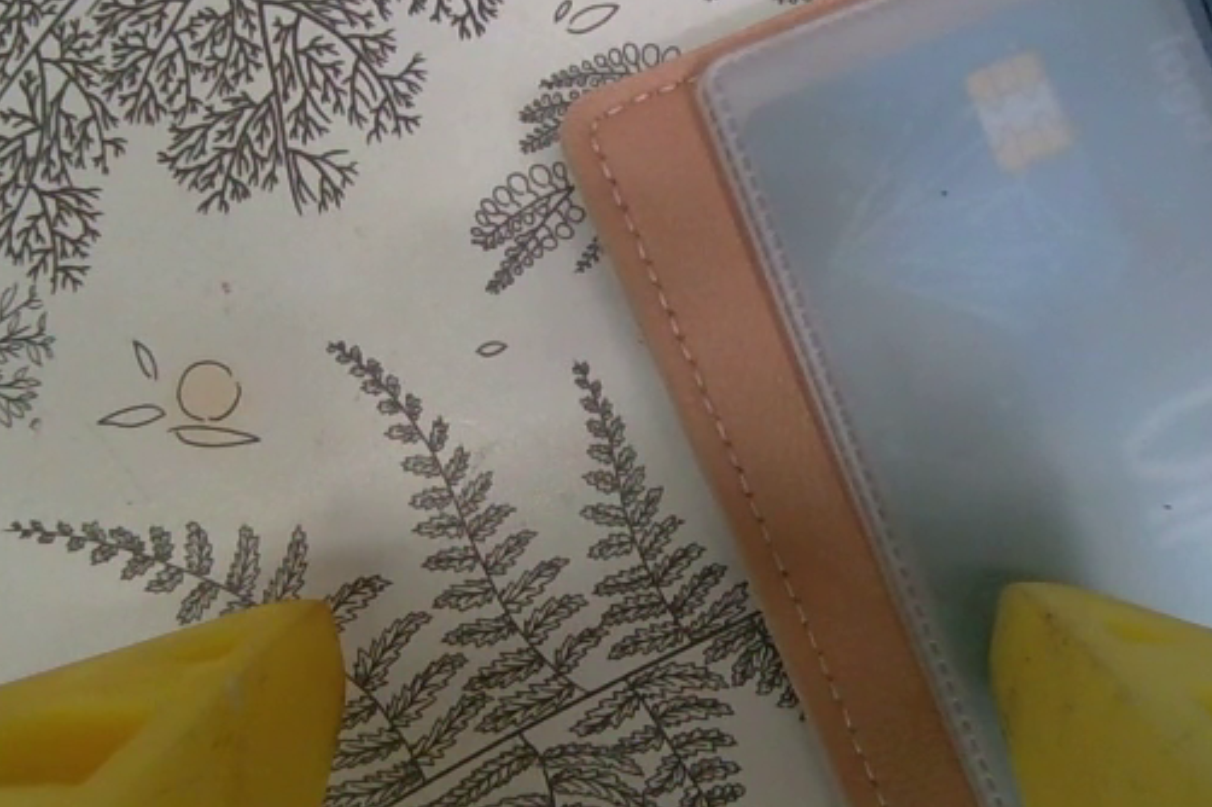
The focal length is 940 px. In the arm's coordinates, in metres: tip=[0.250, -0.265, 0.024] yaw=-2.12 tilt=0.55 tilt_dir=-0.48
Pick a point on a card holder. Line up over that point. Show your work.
Card holder: pixel (701, 344)
Where the gripper would land: (669, 616)
Gap right in the image ≈ 0.003 m
Gap up in the image ≈ 0.029 m
Image right, in the arm's axes = (cos(yaw), sin(yaw)) = (cos(-2.12), sin(-2.12)) = (-0.522, -0.853)
Image up, in the arm's axes = (-sin(yaw), cos(yaw)) = (0.853, -0.522)
Move = gap right · image right + gap up · image up = 0.003 · (-0.522, -0.853) + 0.029 · (0.853, -0.522) = (0.023, -0.018) m
Target = tip + move = (0.250, -0.265) + (0.023, -0.018) = (0.273, -0.283) m
Length of the move = √(0.023² + (-0.018)²) = 0.029 m
Lined up before the move (within 0.02 m)? 0.029 ≥ 0.02, so no
